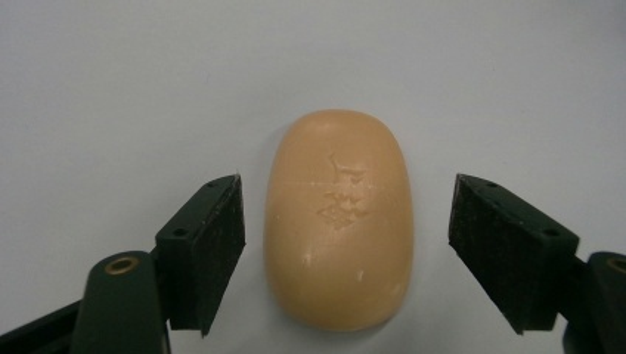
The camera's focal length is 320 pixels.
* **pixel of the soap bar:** (340, 220)
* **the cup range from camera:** no cup visible
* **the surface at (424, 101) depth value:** 17 cm
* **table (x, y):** (111, 89)
